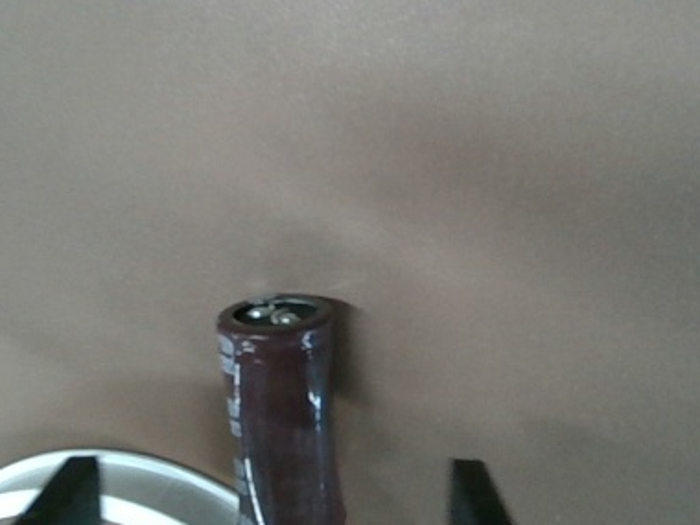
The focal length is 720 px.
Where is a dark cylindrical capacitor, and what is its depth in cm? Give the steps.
Position in the image: (279, 336)
Edges: (231, 427), (330, 421)
Size in pixels = √((330 − 231)² + (427 − 421)²) = 99 px
Actual size ≈ 2.5 cm
Depth = focal length × actual size ÷ size in pixels = 720 × 2.5 ÷ 99 = 18.2 cm
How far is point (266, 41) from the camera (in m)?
0.18
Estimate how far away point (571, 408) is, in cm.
18.4
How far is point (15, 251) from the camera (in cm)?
21.1
